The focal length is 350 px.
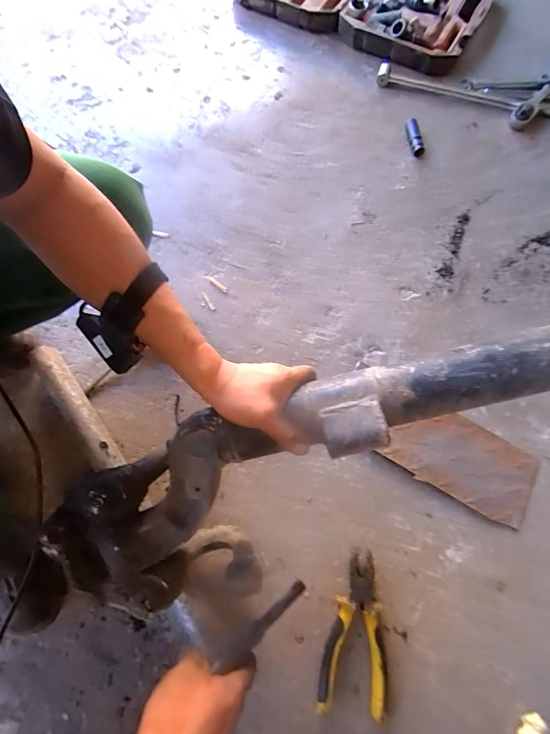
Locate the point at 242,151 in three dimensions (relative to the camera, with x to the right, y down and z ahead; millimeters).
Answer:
(-66, -438, 712)

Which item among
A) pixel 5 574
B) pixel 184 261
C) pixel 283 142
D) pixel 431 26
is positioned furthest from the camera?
pixel 431 26

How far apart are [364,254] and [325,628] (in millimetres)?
594

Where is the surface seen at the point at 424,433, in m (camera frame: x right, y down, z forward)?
(0.229, 0.101, 0.536)

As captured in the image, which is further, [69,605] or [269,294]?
[269,294]

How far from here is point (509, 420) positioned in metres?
0.558

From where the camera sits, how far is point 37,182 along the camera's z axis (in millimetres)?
288

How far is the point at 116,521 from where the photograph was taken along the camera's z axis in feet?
1.284

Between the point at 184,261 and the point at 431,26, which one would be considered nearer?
the point at 184,261

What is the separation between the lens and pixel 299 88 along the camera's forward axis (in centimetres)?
77.2

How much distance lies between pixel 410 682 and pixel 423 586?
4.39 inches

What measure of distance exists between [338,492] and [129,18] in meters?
1.111

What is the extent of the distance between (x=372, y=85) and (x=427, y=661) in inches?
41.39

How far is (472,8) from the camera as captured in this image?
0.828m

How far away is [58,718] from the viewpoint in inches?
16.96

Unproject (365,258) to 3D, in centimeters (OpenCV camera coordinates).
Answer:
(16.8, -20.1, 64.8)

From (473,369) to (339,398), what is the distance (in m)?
0.140

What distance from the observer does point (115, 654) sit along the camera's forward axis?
0.452m

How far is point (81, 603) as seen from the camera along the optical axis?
466 mm

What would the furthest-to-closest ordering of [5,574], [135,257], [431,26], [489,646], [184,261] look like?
[431,26] → [184,261] → [489,646] → [5,574] → [135,257]

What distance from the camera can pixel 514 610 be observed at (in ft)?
1.556

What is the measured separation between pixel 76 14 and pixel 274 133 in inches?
23.11

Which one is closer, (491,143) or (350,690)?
(350,690)
